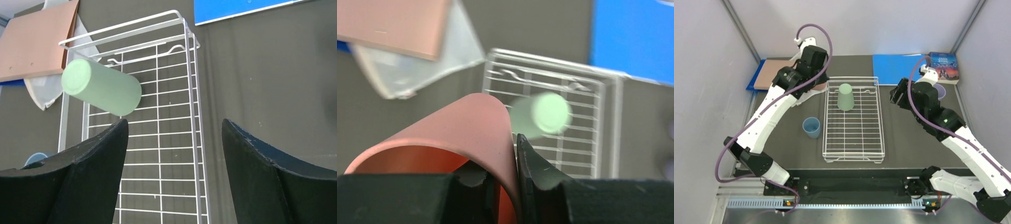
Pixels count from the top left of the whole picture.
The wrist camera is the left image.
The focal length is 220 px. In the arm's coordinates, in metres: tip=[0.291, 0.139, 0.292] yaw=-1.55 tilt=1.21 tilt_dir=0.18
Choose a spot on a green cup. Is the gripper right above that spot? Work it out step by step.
Green cup: pixel (101, 88)
Going straight down, the gripper lands at: (236, 149)
Offset right in the image ≈ -0.176 m
Offset up in the image ≈ 0.088 m
Image right, in the arm's axes = (cos(yaw), sin(yaw)) = (cos(-1.55), sin(-1.55)) = (0.021, -1.000)
Image up, in the arm's axes = (-sin(yaw), cos(yaw)) = (1.000, 0.021)
Move = offset right × image right + offset up × image up = -0.176 × (0.021, -1.000) + 0.088 × (1.000, 0.021) = (0.084, 0.178) m
Goal = tip + move = (0.291, 0.139) + (0.084, 0.178) = (0.375, 0.317) m
Distance to move = √(0.084² + 0.178²) = 0.197 m
Lined up (within 0.02 m)? 0.197 ≥ 0.02, so no
